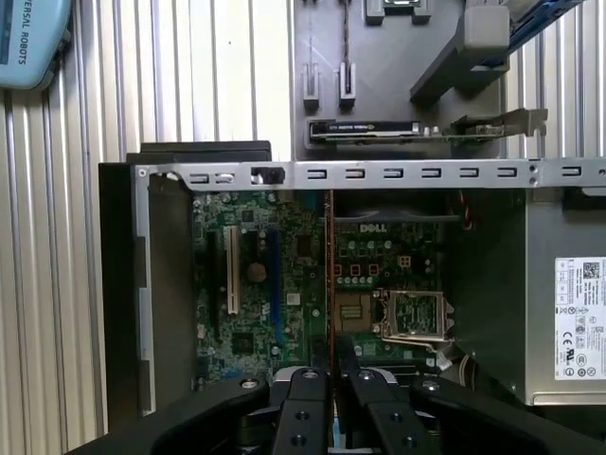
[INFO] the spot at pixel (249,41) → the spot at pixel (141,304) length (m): 0.290
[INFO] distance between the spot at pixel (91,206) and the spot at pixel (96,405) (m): 0.213
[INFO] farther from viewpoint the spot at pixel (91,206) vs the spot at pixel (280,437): spot at pixel (91,206)
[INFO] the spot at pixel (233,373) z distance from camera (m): 0.382
